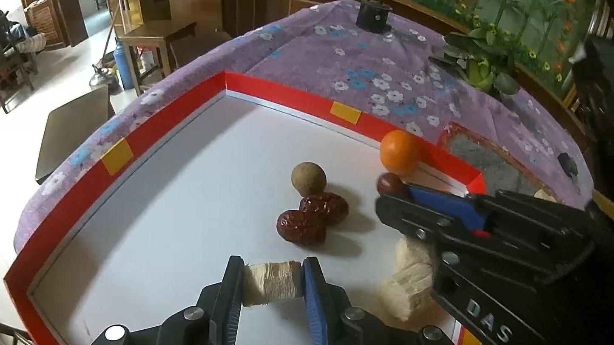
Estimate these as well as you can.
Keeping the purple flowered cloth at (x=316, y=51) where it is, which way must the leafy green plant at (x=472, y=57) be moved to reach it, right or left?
left

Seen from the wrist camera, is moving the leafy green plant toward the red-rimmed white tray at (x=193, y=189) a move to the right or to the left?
left

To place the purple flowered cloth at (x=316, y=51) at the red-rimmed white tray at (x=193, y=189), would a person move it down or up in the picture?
down

